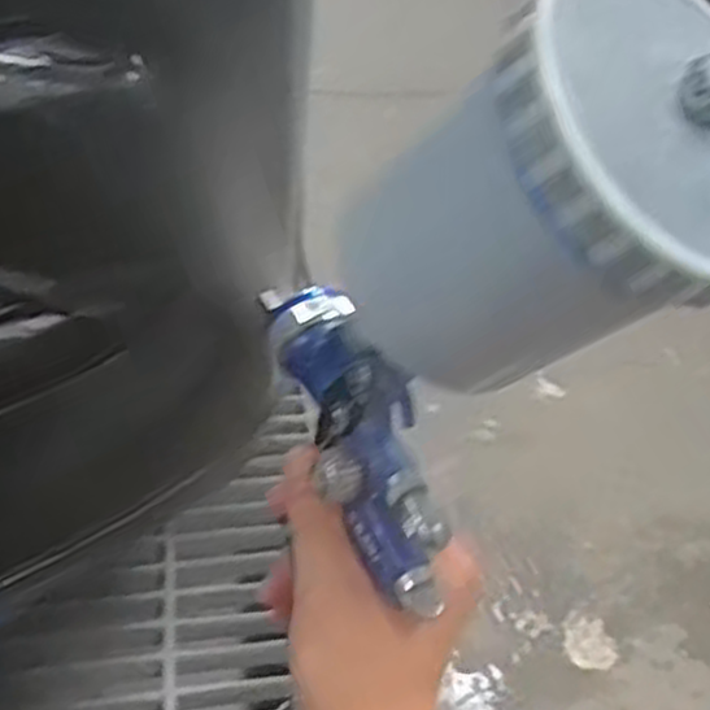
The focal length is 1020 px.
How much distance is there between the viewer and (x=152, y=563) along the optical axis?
1125 mm

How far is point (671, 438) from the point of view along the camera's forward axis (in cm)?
132.8

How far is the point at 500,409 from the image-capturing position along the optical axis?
1377 millimetres

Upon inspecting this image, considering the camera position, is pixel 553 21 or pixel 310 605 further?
pixel 310 605

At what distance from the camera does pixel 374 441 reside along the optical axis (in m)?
0.393

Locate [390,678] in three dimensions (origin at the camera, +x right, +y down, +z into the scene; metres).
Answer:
(0.014, 0.125, 0.391)

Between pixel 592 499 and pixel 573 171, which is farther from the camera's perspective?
pixel 592 499

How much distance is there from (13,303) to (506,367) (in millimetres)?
296

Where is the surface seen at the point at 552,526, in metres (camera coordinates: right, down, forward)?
(0.239, 0.208, 1.215)

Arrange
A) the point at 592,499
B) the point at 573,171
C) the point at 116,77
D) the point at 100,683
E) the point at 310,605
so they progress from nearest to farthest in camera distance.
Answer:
the point at 573,171
the point at 310,605
the point at 116,77
the point at 100,683
the point at 592,499

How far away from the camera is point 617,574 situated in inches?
45.29

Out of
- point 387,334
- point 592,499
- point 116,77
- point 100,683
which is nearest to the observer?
point 387,334

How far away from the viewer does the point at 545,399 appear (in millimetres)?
1402

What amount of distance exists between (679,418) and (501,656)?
467mm

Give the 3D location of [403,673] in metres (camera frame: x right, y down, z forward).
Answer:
(0.019, 0.124, 0.391)

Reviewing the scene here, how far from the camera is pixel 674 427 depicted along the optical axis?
1333 mm

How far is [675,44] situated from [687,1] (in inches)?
1.20

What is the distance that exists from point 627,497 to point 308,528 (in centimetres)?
91.8

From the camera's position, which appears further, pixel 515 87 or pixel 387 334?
pixel 387 334

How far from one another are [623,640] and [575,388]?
436 millimetres

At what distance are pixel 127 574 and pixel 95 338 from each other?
0.606 metres

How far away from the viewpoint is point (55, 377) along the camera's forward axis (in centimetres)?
59.1

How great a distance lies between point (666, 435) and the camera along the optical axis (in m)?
1.329
